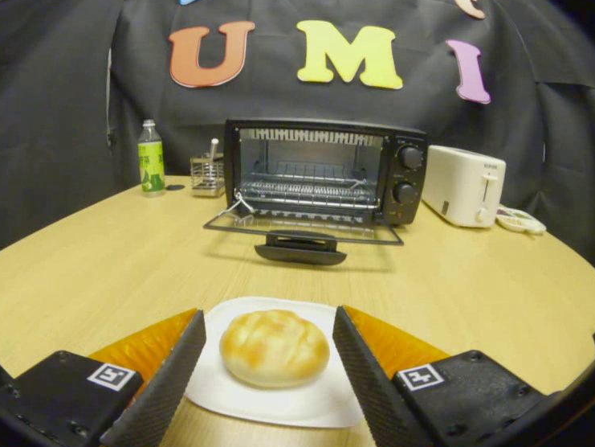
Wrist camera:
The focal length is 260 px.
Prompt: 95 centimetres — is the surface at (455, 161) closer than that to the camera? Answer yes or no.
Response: Yes.

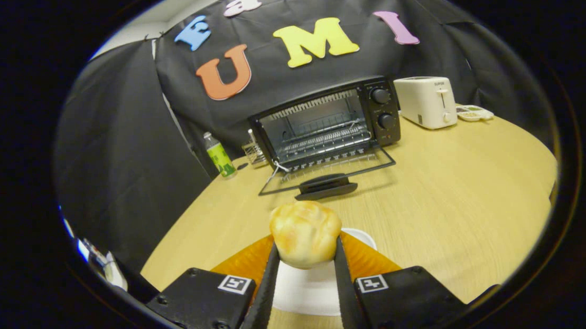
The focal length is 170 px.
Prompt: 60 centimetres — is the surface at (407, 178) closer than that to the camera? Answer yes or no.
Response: Yes.

